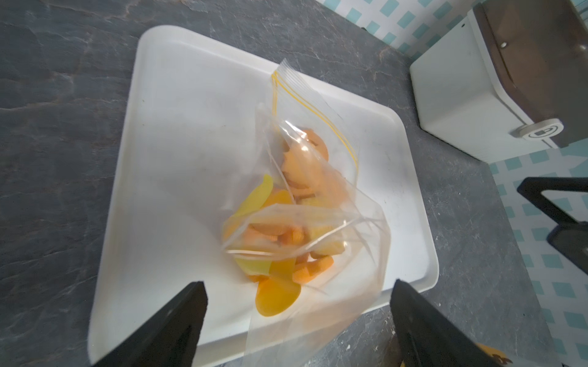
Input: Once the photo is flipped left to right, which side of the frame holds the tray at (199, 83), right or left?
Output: right
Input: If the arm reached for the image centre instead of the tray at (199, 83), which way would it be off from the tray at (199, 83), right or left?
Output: right
